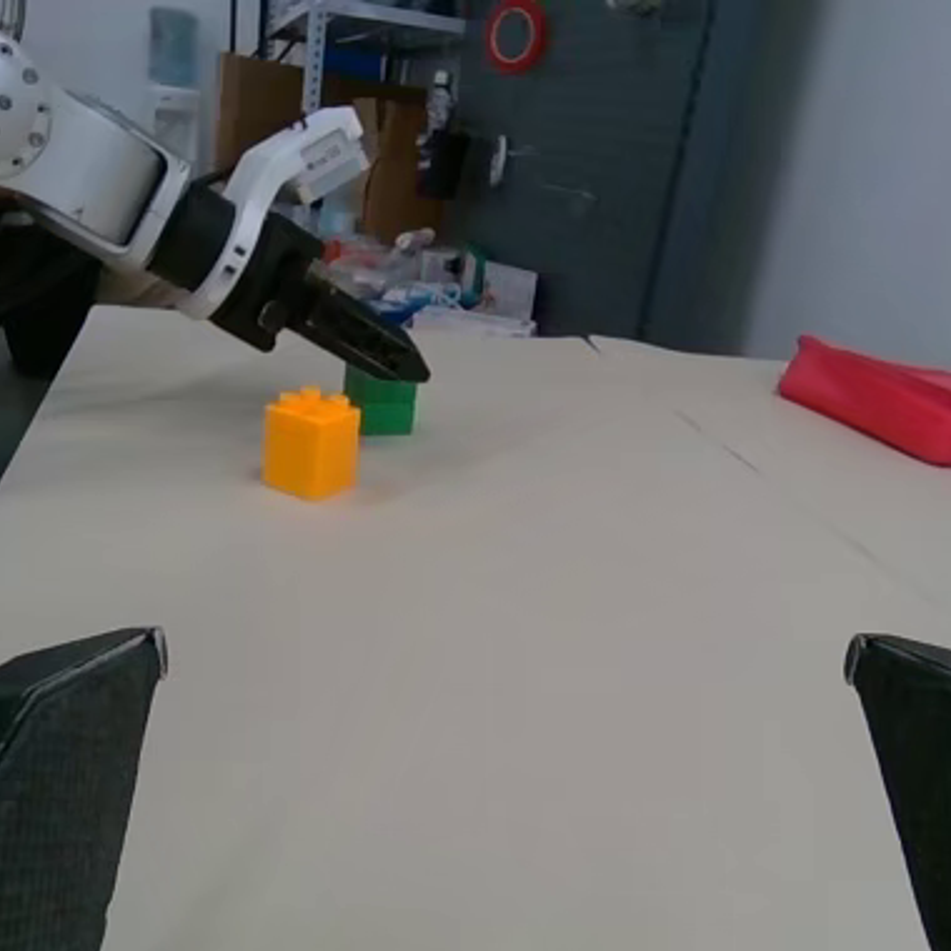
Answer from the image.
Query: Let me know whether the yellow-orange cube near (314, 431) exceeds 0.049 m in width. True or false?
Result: false
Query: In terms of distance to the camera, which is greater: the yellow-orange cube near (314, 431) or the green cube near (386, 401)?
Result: Probably the green cube.
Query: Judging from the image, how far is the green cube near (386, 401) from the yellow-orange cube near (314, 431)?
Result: Around 10.2 cm, point to point.
